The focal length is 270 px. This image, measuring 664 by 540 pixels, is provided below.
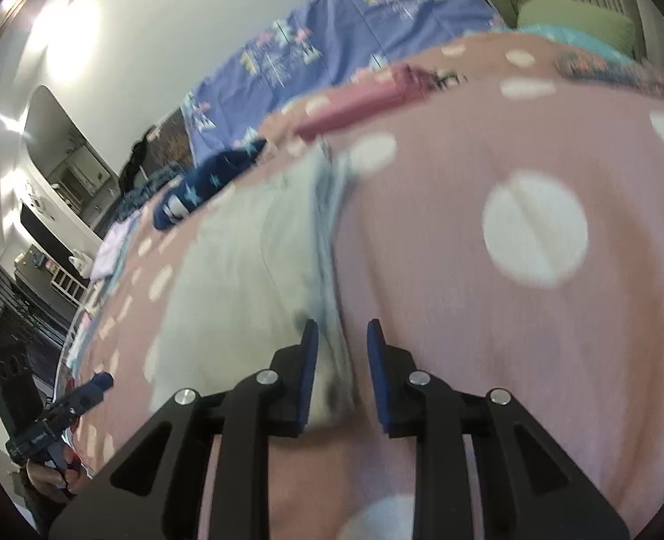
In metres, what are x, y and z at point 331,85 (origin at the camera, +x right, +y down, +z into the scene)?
(-0.006, -0.705, 0.859)

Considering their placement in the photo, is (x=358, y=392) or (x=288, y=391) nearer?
(x=288, y=391)

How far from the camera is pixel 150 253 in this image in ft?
2.200

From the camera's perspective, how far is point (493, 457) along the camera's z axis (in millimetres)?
48

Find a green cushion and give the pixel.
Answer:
(576,23)

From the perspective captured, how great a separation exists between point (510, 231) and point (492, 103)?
16.6cm

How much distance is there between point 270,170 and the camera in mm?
392

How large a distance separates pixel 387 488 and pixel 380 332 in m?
0.080

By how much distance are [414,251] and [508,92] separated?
0.218 metres

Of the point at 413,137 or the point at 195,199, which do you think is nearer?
the point at 413,137

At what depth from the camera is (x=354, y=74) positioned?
81.8cm

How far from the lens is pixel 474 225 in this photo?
0.471 ft

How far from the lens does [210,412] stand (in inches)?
2.65

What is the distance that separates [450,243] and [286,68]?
1104 millimetres

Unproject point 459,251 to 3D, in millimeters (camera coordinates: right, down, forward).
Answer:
(72, -10, 142)

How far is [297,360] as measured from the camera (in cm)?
9.2

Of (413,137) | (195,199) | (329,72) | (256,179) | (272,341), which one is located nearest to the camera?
(272,341)

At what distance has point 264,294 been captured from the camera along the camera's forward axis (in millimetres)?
199
